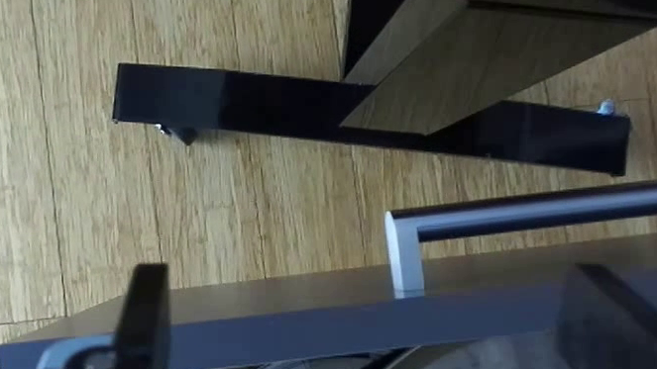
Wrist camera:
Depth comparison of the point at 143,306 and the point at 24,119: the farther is the point at 24,119.
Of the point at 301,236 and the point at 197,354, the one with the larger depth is the point at 301,236.
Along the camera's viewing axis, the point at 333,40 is 1048mm out.
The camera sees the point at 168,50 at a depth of 1023mm.
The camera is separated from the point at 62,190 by 989mm.
